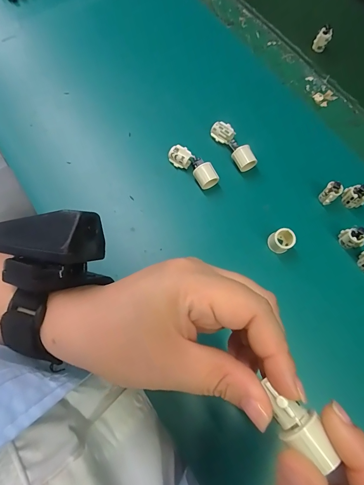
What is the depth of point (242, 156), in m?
0.305
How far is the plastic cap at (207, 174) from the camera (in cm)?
30.5
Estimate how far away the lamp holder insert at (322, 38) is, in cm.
37.6
